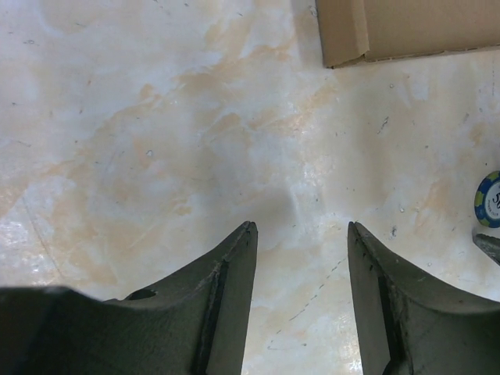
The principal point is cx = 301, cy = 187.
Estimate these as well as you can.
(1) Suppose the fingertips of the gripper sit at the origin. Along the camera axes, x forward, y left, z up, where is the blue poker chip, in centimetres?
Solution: (7.9, -13.3, 1.4)
